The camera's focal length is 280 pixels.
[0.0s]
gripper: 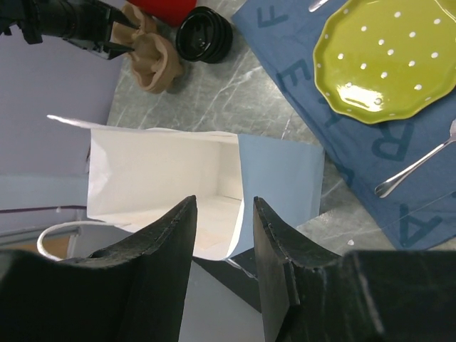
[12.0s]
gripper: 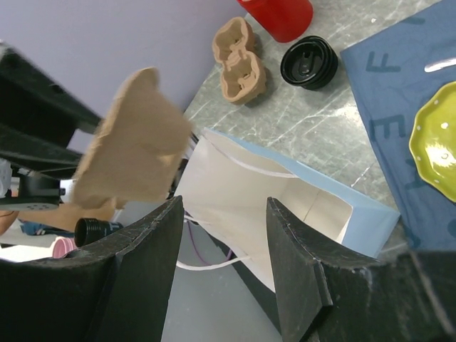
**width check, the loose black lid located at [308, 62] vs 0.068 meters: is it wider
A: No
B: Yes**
B

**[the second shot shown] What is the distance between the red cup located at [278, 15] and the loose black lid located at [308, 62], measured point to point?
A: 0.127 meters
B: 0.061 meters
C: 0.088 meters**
A

